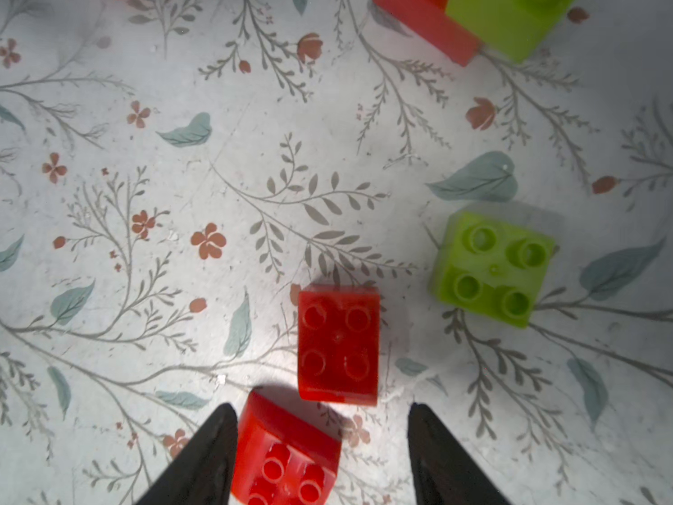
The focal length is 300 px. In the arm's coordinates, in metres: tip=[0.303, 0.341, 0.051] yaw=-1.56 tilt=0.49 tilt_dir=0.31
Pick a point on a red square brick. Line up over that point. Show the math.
Red square brick: at (338, 344)
Spot straight below the gripper: (336, 390)
Error right in the picture ≈ 0.000 m
Error up in the picture ≈ 0.017 m
Picture right, in the arm's axes = (cos(yaw), sin(yaw)) = (cos(-1.56), sin(-1.56)) = (0.011, -1.000)
Picture up, in the arm's axes = (-sin(yaw), cos(yaw)) = (1.000, 0.011)
Move = error right × picture right + error up × picture up = 0.000 × (0.011, -1.000) + 0.017 × (1.000, 0.011) = (0.017, 0.000) m
Target = tip + move = (0.303, 0.341) + (0.017, 0.000) = (0.320, 0.341) m
Length of the move = √(0.017² + 0.000²) = 0.017 m
Lined up before moving (within 0.02 m)? 0.017 < 0.02, so yes
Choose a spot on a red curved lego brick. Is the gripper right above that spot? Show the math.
Red curved lego brick: at (285, 461)
Spot straight below the gripper: (336, 390)
Error right in the picture ≈ -0.020 m
Error up in the picture ≈ -0.028 m
Picture right, in the arm's axes = (cos(yaw), sin(yaw)) = (cos(-1.56), sin(-1.56)) = (0.011, -1.000)
Picture up, in the arm's axes = (-sin(yaw), cos(yaw)) = (1.000, 0.011)
Move = error right × picture right + error up × picture up = -0.020 × (0.011, -1.000) + (-0.028) × (1.000, 0.011) = (-0.028, 0.020) m
Target = tip + move = (0.303, 0.341) + (-0.028, 0.020) = (0.275, 0.361) m
Length of the move = √((-0.028)² + 0.020²) = 0.034 m
Lined up (within 0.02 m)? 0.034 ≥ 0.02, so no
